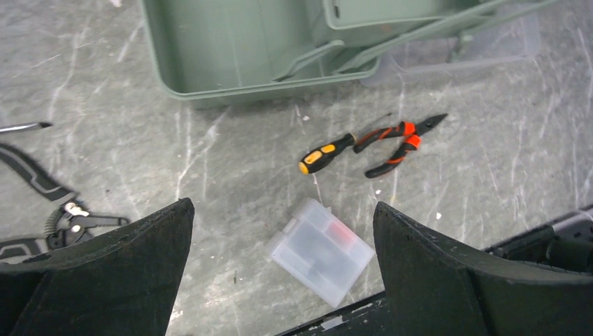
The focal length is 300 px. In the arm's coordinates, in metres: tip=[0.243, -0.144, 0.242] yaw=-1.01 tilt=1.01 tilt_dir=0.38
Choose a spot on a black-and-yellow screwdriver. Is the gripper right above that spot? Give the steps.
Black-and-yellow screwdriver: at (326, 153)
Spot straight below the gripper: (238, 200)
Gap right in the picture: about 0.103 m
Gap up in the picture: about 0.061 m
Picture right, in the arm's axes = (cos(yaw), sin(yaw)) = (cos(-1.01), sin(-1.01)) = (0.532, -0.847)
Picture up, in the arm's axes = (-sin(yaw), cos(yaw)) = (0.847, 0.532)
Move = gap right * picture right + gap up * picture up = 0.103 * (0.532, -0.847) + 0.061 * (0.847, 0.532) = (0.106, -0.055) m
New position = tip + move = (0.243, -0.144) + (0.106, -0.055) = (0.349, -0.199) m
Distance to move = sqrt(0.106^2 + (-0.055)^2) = 0.119 m
Lined up (within 0.02 m)? 0.119 >= 0.02, so no
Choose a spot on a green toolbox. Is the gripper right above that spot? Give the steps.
Green toolbox: at (231, 78)
Spot straight below the gripper: (238, 200)
Gap right in the picture: about -0.015 m
Gap up in the picture: about 0.151 m
Picture right, in the arm's axes = (cos(yaw), sin(yaw)) = (cos(-1.01), sin(-1.01)) = (0.532, -0.847)
Picture up, in the arm's axes = (-sin(yaw), cos(yaw)) = (0.847, 0.532)
Move = gap right * picture right + gap up * picture up = -0.015 * (0.532, -0.847) + 0.151 * (0.847, 0.532) = (0.120, 0.093) m
New position = tip + move = (0.243, -0.144) + (0.120, 0.093) = (0.363, -0.051) m
Distance to move = sqrt(0.120^2 + 0.093^2) = 0.152 m
Lined up (within 0.02 m)? 0.152 >= 0.02, so no
